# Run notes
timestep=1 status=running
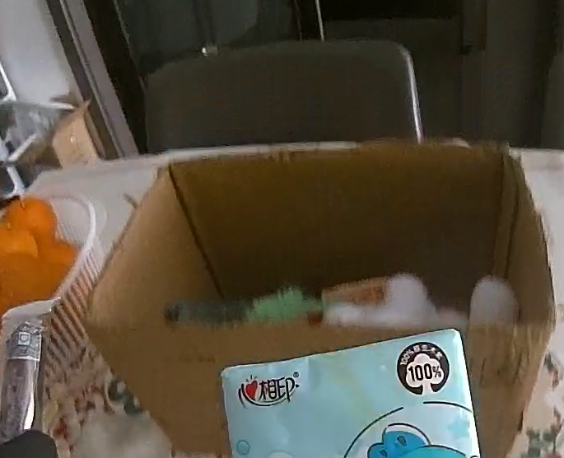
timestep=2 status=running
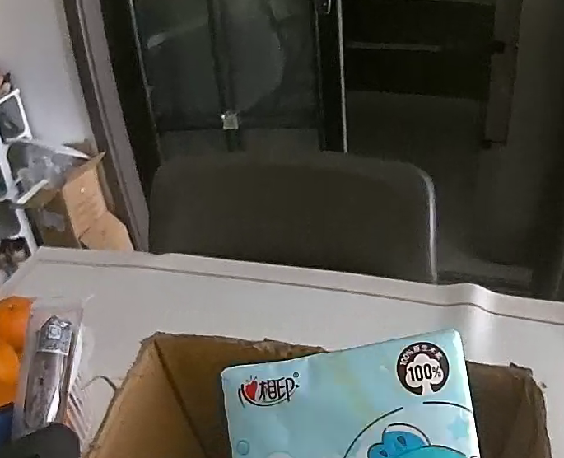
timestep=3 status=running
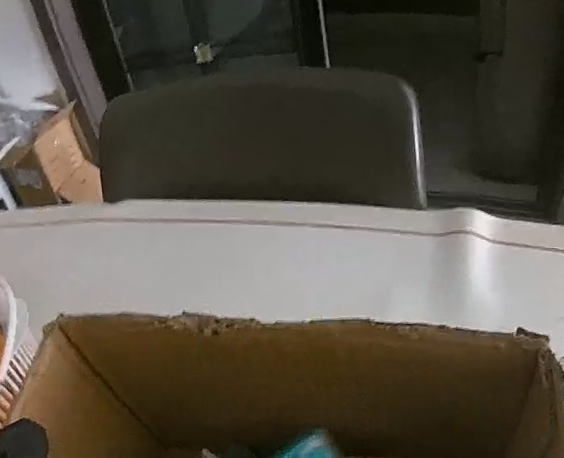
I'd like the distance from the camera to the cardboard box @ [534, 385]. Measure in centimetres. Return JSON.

{"estimate_cm": 18.5}

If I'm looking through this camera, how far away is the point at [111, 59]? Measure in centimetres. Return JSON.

{"estimate_cm": 157.2}

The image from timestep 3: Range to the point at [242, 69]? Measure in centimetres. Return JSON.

{"estimate_cm": 149.6}

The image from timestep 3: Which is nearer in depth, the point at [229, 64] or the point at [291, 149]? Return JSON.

{"estimate": "point at [291, 149]"}

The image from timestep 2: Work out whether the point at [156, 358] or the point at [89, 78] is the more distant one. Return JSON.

{"estimate": "point at [89, 78]"}

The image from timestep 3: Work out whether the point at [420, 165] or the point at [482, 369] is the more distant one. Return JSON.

{"estimate": "point at [420, 165]"}

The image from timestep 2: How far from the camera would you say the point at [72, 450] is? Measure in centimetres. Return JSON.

{"estimate_cm": 15.4}

